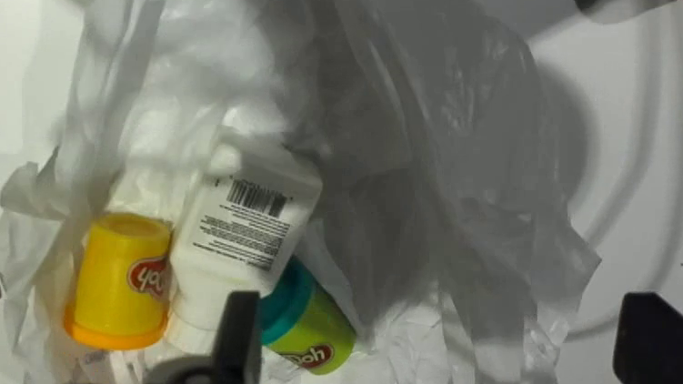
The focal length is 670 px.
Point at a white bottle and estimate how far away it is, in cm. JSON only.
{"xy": [258, 188], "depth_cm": 31.4}
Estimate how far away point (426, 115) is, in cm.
34.0
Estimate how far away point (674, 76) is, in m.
0.367
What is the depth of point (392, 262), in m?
0.377
